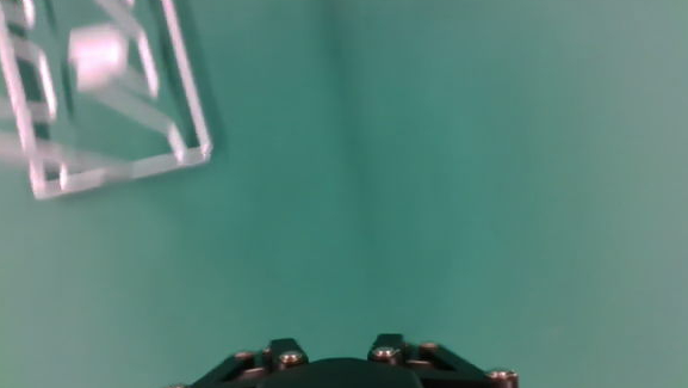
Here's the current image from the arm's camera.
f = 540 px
pixel 180,73 distance from lens: 0.409m.
pixel 25,225 camera range: 0.405m.
depth of pixel 624,182: 0.410m.
pixel 371,176 z distance from camera: 0.409m.
pixel 624,182 distance from pixel 153,315: 0.370m.
real distance pixel 371,176 to pixel 180,73: 0.163m.
measured distance pixel 134,287 to pixel 25,225: 0.094m.
